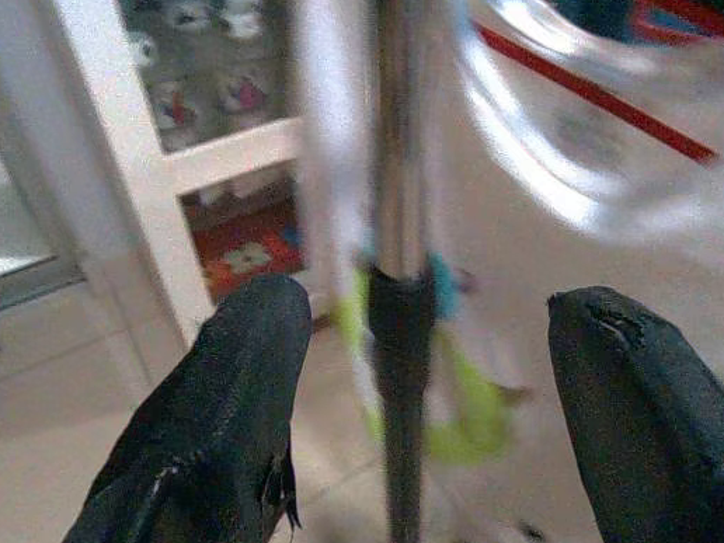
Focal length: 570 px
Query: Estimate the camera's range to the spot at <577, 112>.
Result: That's 26.4 centimetres.
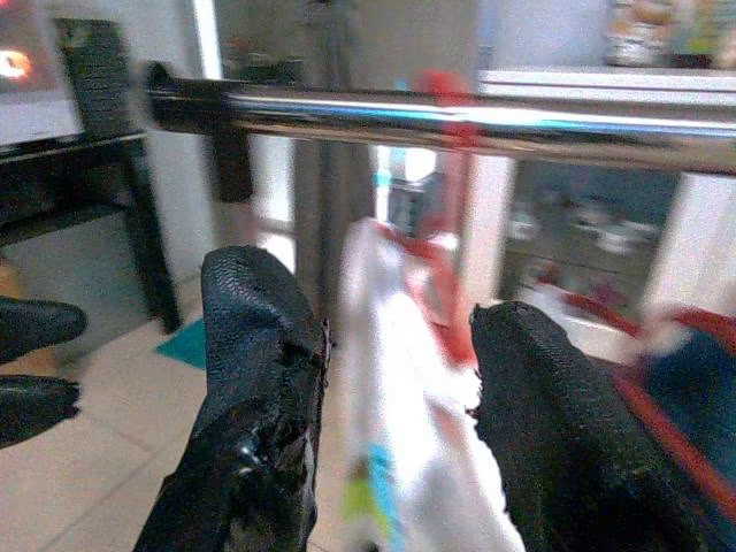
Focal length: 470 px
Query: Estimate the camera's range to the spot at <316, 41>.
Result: That's 102.6 centimetres.
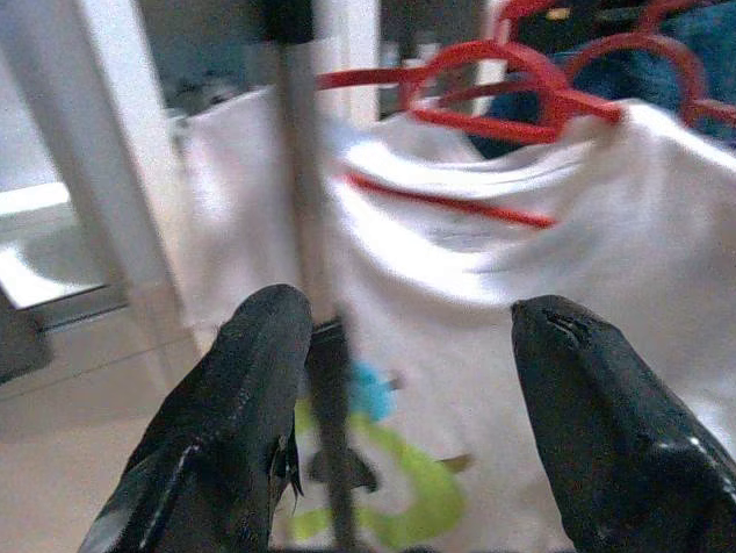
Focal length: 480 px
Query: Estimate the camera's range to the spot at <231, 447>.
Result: That's 6.2 centimetres.
